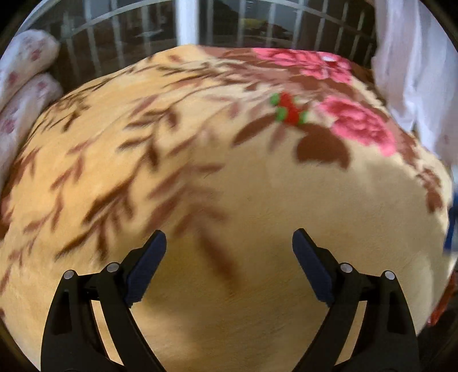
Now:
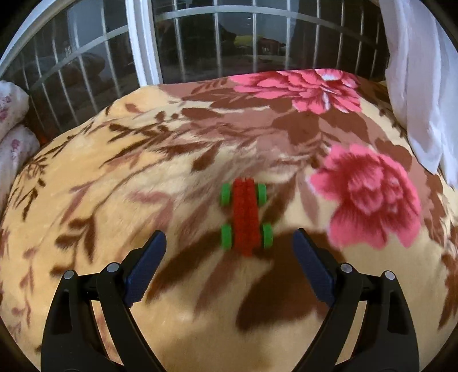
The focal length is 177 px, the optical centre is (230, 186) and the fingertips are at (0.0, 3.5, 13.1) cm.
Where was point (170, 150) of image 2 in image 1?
[224, 81]
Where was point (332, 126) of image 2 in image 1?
[329, 87]
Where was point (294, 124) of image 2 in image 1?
[304, 81]
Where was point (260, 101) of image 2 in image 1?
[279, 66]
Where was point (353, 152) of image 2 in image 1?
[344, 101]
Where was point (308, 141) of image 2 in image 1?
[314, 90]
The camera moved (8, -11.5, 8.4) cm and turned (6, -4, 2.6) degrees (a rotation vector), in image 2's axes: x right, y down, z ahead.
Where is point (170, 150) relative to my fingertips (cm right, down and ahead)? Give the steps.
Same point in image 1: (224, 81)
Lens distortion: large, but it mostly cancels out here
Corrected for the turn = (224, 81) rotated by (-6, 4, -2.6) degrees = (232, 105)
Parallax in x = 232 - 170 = 62 px
Pixels from centre = 232 - 230 = 2 px
Depth = (focal length × move right - pixels from centre × move ahead) / parallax = (177 × 8 - 2 × 8.4) / 62 = (1416 - 16.8) / 62 = 1399.2 / 62 = 22.6 cm
Right of the camera ≈ -8.1 cm
Down from the camera ≈ -4.9 cm
Offset = (right, down, depth) - fingertips = (-8.1, -4.9, 22.6) - (0.0, 3.5, 13.1) = (-8.1, -8.4, 9.5) cm
Between the fingers? no
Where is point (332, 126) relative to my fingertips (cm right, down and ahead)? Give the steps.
Same point in image 1: (329, 87)
Lens distortion: too large to triangulate
Depth ≈ 25.2 cm
Right of the camera ≈ 17.4 cm
Down from the camera ≈ -10.1 cm
Offset = (right, down, depth) - fingertips = (17.4, -10.1, 25.2) - (0.0, 3.5, 13.1) = (17.4, -13.6, 12.1) cm
Between the fingers? no
